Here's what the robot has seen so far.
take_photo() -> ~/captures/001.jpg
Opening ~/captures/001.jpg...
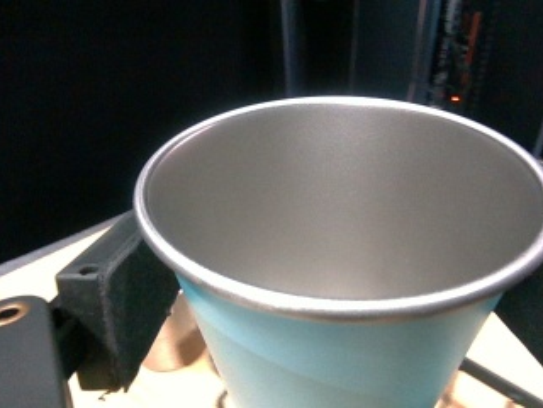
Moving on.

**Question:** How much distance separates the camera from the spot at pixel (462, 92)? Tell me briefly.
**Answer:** Around 178 cm.

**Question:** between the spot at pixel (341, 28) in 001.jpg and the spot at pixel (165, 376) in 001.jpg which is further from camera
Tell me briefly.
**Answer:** That would be the spot at pixel (341, 28) in 001.jpg.

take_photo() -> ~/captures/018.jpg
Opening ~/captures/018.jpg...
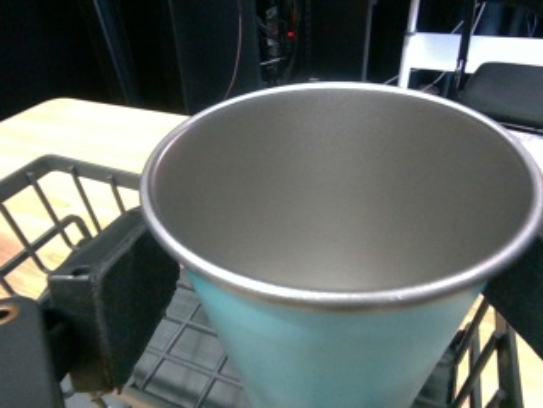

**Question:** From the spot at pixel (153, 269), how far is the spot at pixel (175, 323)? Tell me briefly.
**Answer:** Just about 13 cm.

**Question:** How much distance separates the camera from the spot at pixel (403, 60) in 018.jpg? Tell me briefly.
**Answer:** 157 cm, roughly.

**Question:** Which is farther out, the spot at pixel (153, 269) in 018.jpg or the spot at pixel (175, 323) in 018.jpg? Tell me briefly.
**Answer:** Probably the spot at pixel (175, 323) in 018.jpg.

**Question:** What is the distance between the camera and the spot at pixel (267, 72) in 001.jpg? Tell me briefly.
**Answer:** Roughly 139 cm.

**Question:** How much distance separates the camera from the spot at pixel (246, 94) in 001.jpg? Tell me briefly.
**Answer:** Looks like 135 cm.

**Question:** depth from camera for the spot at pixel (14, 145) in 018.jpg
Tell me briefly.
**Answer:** The depth is 45 cm.

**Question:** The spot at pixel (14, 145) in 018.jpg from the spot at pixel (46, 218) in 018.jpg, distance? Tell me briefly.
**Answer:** Straight line: 18 cm.

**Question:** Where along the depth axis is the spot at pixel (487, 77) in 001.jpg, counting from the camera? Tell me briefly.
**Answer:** Maybe 164 cm.

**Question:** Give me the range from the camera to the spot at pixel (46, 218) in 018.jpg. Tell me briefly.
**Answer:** I'd estimate 33 cm.

